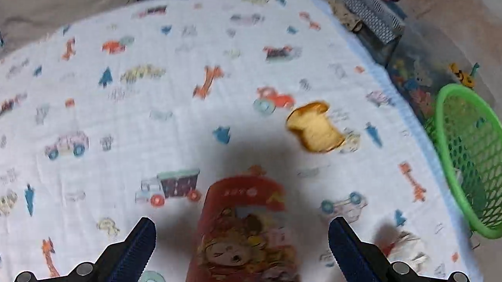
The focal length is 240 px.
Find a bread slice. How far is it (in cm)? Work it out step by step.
Location: (315, 126)
Edge pixels: (301, 106), (327, 152)
Apparent size = √((327 - 301)² + (152 - 106)²) = 53 px
Actual size ≈ 4.8 cm
Depth = focal length × actual size / apparent size = 240 × 4.8 / 53 = 21.7 cm
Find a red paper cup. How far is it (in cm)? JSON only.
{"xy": [245, 280], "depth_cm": 9.2}
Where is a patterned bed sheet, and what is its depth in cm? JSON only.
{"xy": [163, 132], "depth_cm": 21.1}
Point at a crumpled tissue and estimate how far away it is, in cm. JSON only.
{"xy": [406, 249], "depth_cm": 13.8}
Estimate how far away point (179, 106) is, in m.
0.225
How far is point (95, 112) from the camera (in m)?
0.212
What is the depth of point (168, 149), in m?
0.203
